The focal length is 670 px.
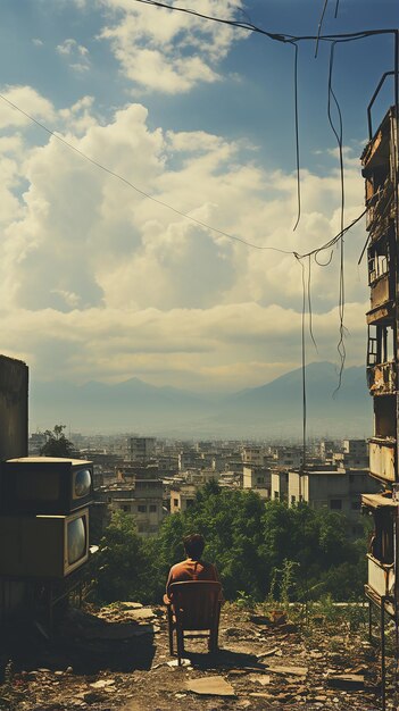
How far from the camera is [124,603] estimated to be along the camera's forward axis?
46.1 ft

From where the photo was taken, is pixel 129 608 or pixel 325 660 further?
pixel 129 608

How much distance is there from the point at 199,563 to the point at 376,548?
3.41 m

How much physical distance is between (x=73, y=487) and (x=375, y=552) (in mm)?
5340

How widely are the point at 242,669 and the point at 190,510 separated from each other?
4520cm

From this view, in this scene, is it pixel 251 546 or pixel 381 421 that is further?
pixel 251 546

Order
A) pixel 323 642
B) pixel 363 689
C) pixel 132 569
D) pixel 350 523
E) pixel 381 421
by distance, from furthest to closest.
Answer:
pixel 350 523, pixel 132 569, pixel 381 421, pixel 323 642, pixel 363 689

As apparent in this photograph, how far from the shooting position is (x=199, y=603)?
9.41 metres

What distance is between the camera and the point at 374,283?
41.0ft

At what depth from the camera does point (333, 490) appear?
7500 cm

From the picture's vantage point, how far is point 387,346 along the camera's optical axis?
12.9m

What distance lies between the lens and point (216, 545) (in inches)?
1837

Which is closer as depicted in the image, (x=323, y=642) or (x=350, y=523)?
(x=323, y=642)

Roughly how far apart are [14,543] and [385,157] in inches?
364

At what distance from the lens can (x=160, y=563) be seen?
47969 millimetres

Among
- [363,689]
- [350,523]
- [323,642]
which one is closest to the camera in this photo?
[363,689]

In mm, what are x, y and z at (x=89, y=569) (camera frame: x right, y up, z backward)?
(-5116, -9941, -30875)

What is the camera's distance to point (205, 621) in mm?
9461

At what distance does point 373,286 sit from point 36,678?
28.4 feet

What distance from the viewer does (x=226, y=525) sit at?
4800 cm

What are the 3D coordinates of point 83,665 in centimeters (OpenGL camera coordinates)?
(-162, -432, -929)

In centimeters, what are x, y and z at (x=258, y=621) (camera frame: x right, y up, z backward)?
(110, -496, -1238)

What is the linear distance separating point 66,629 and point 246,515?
37.8m
